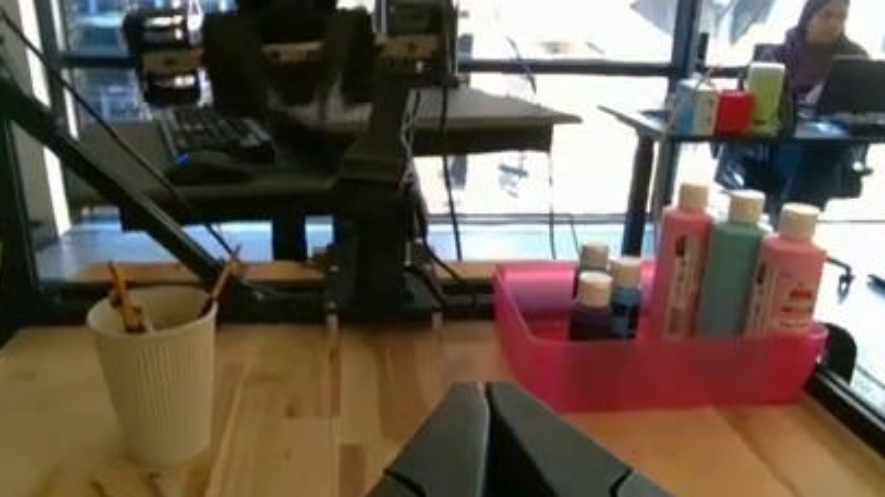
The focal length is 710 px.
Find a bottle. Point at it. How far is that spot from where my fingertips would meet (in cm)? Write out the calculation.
Where the fingertips would meet: at (497, 407), depth ≈ 10.9 cm
Bottle: at (790, 267), depth ≈ 55.2 cm
Forward = object depth - fingertip depth = 55.2 - 10.9 = 44.3 cm
Right of the fingertips ≈ 27.2 cm
Down from the fingertips ≈ -3.4 cm
Total distance = √(forward² + right² + down²) = √(44.3² + 27.2² + (-3.4)²) = 52.1 cm
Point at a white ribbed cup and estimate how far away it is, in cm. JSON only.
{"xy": [160, 362], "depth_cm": 45.4}
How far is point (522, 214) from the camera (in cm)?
365.3
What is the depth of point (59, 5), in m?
3.273
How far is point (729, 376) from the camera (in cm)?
57.4
